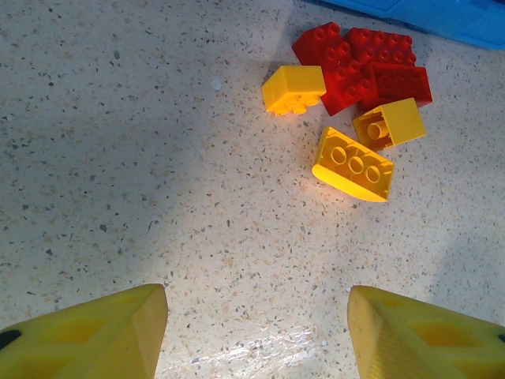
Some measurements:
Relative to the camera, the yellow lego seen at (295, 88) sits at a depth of 19.6 cm.
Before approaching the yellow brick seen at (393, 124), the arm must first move 10.0 cm right and 1.3 cm up.
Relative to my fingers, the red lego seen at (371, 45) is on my right.
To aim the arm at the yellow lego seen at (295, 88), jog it 2.4 cm right and 4.1 cm up.
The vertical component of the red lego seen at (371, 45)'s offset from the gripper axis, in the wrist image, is 6.4 cm up.
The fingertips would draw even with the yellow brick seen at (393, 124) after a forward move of 15.7 cm.
